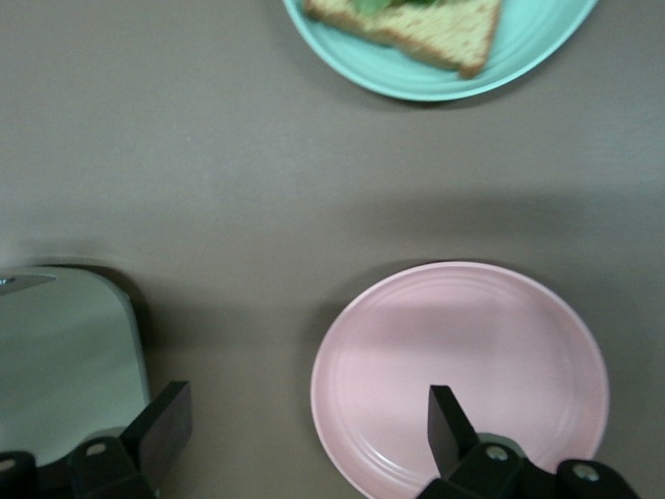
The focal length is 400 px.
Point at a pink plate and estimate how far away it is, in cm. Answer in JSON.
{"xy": [461, 374], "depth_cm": 29.7}
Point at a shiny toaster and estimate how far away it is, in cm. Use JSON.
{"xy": [62, 353], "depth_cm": 23.7}
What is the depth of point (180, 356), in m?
0.322
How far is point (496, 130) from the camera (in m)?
0.267
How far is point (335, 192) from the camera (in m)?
0.286
